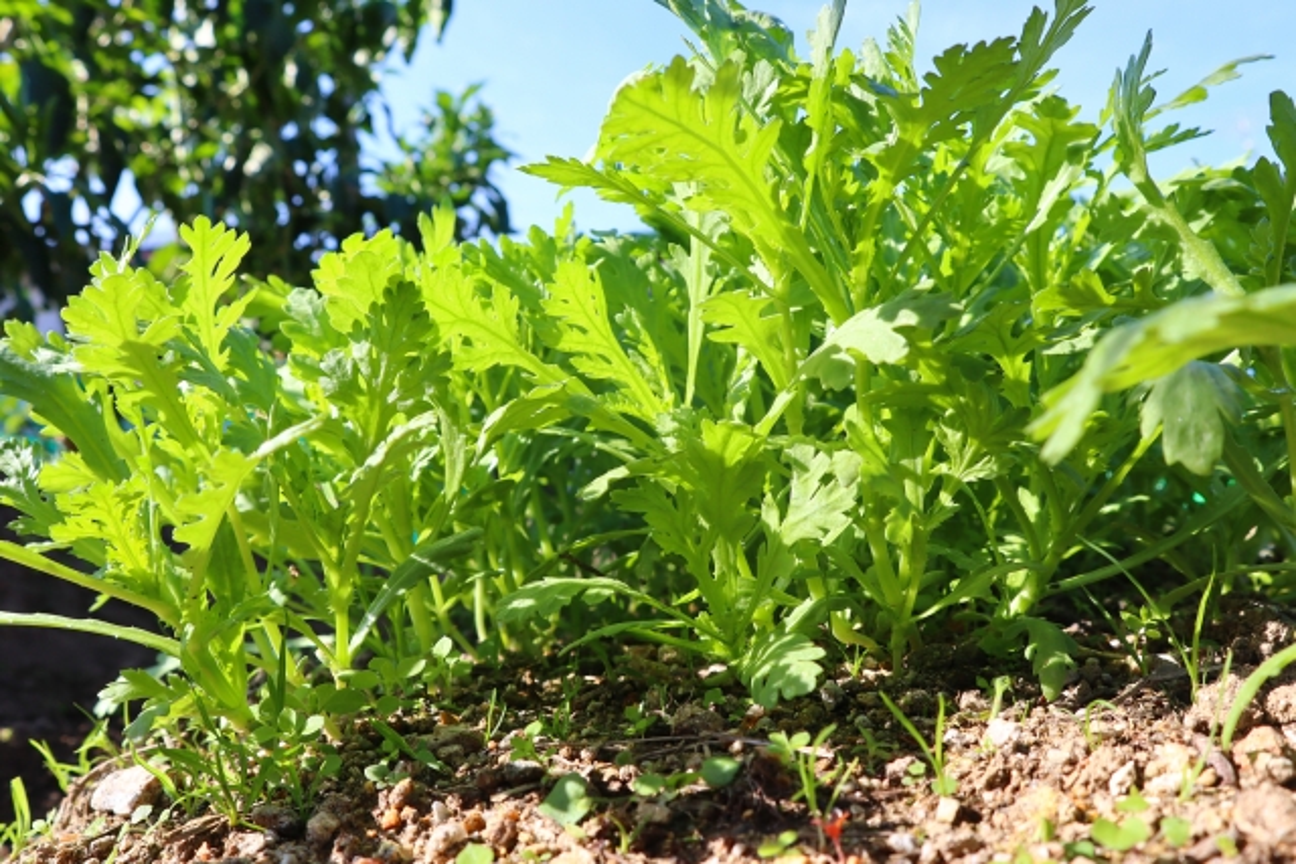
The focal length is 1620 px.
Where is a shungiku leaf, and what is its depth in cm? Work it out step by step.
Pixel: (1191, 413)
Endpoints: (1185, 466), (1199, 361)
Size in the image = √((1199 - 1185)² + (466 - 361)²) = 106 px
Physical size ≈ 4.0 cm
Distance from the camera = focal length · physical size / size in the image = 1620 · 4.0 / 106 = 61.1 cm
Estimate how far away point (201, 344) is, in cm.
87.9
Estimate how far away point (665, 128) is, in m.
0.730
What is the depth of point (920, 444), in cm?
81.4
